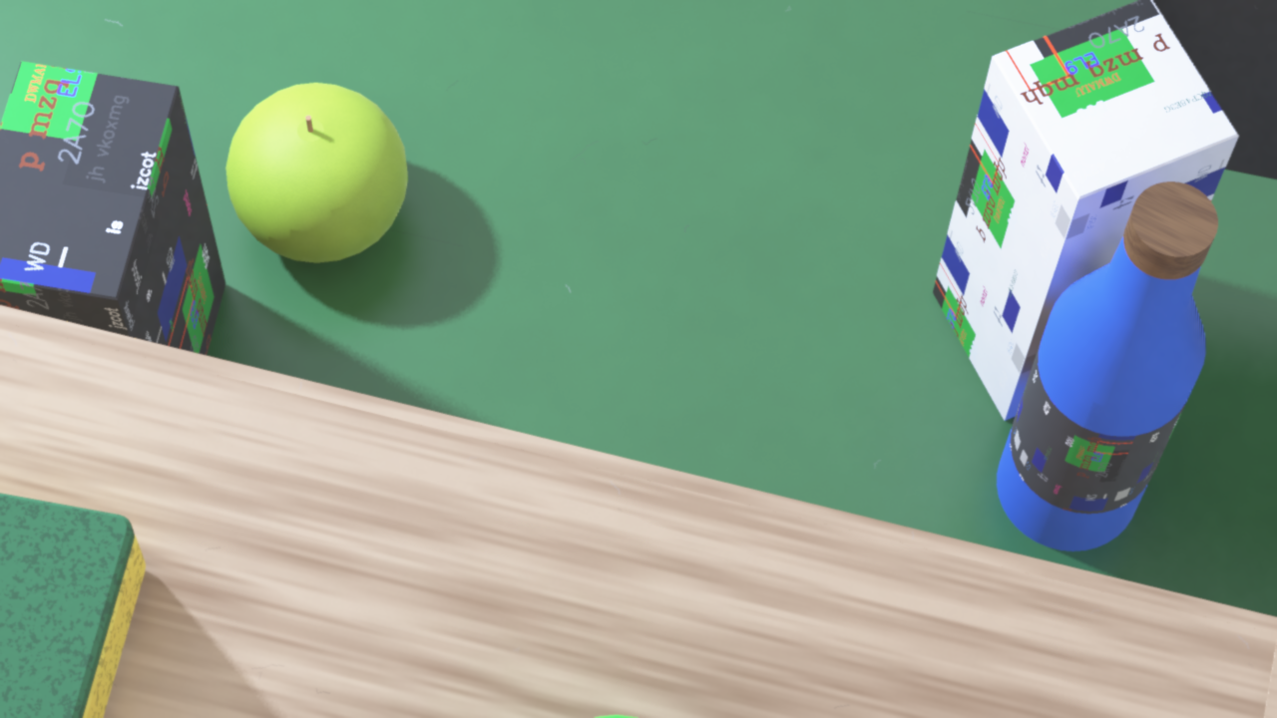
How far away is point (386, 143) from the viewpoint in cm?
116.6

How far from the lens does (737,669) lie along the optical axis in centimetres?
60.1

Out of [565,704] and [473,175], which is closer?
[565,704]

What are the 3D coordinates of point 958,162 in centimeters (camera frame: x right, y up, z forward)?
(14.3, 8.8, 123.6)

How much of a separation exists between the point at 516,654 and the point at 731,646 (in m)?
0.047

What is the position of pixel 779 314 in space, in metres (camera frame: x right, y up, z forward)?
(0.061, 0.019, 1.200)

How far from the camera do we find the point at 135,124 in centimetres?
104.6

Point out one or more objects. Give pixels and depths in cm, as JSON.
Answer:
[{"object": "box", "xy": [1066, 177], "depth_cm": 101.1}]

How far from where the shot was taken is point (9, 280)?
1.016 meters

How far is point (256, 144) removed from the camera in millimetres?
1156

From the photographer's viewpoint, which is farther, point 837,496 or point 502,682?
point 837,496

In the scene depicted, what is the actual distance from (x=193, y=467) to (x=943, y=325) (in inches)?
24.63

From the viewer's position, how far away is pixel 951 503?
1.162 m

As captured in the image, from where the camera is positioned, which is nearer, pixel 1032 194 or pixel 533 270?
pixel 1032 194

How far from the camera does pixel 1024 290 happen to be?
1.096 metres

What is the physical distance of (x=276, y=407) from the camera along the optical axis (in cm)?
62.7

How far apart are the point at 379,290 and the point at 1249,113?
376mm

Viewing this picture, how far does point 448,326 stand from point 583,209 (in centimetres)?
8.2
